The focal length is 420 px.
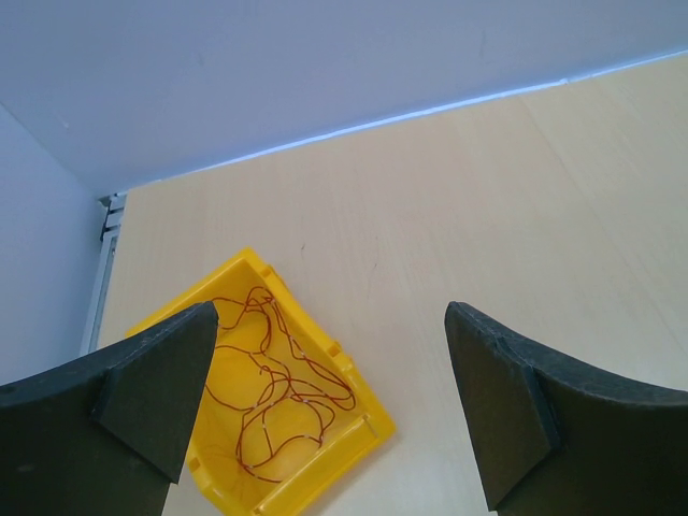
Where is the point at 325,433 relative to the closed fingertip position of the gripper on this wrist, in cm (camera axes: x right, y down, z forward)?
(-1.1, 11.6, 17.8)

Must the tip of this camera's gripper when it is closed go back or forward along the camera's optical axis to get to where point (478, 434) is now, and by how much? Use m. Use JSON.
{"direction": "back", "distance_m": 0.033}

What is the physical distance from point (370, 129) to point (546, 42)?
21.9 cm

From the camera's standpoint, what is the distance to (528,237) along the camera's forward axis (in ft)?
1.300

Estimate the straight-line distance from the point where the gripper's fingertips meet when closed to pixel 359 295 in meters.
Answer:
0.246

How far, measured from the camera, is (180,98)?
460mm

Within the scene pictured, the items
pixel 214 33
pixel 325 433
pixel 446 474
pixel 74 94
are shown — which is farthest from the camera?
pixel 74 94

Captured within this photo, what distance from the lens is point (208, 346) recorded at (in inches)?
5.57

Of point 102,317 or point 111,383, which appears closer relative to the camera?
point 111,383

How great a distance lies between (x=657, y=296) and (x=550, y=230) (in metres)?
0.101

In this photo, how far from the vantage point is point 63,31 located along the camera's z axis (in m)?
0.389

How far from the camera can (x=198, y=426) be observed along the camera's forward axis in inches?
11.92

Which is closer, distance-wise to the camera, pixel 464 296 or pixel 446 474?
pixel 446 474

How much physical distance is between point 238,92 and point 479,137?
0.277 meters

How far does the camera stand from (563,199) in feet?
1.352

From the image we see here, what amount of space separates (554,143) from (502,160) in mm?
61

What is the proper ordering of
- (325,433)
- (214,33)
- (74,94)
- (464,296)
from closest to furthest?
(325,433) < (464,296) < (214,33) < (74,94)

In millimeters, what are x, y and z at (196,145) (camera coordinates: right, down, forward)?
(-185, -145, 514)

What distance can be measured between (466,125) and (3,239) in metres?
0.499

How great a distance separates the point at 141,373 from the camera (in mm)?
97

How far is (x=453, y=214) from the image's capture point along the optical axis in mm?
426

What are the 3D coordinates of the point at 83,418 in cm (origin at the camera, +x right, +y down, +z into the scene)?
(-4.8, 2.8, 7.6)

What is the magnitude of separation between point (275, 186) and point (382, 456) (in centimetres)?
31.4

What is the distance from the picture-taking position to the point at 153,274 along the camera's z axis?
17.85 inches

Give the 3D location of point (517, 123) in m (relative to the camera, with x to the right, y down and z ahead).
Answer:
(0.196, -0.162, 0.481)

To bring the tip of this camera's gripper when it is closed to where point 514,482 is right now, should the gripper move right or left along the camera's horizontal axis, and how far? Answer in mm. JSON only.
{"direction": "right", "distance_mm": 43}

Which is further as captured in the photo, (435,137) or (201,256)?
(435,137)
